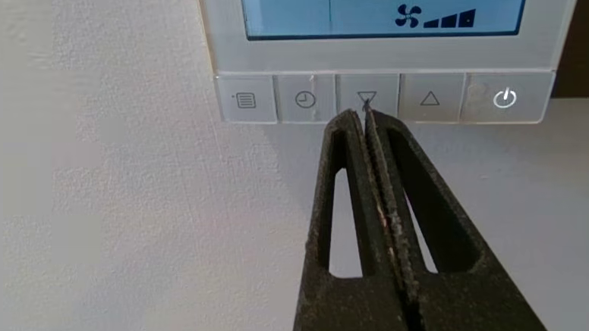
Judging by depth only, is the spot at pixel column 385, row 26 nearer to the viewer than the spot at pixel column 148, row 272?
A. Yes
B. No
A.
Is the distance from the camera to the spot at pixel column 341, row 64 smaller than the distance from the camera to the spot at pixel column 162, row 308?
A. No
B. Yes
B.
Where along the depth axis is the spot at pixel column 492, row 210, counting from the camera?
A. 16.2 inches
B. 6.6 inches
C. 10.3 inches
B.
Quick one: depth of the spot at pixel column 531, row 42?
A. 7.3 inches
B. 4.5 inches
B.
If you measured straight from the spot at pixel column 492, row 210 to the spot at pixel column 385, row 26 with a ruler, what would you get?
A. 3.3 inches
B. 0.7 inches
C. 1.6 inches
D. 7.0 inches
A.
